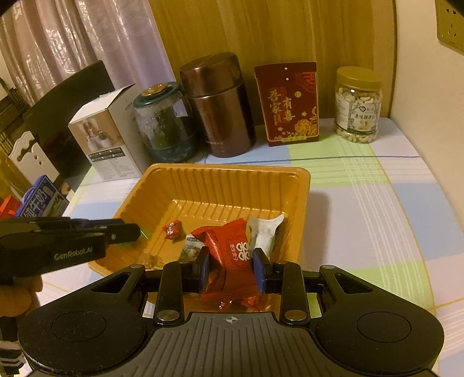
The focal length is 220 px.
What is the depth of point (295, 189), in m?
0.280
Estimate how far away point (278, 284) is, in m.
0.093
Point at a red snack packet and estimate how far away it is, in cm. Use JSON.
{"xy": [226, 241], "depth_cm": 13.6}
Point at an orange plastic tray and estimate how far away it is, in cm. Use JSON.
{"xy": [197, 194], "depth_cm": 36.5}
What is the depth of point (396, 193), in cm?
28.7
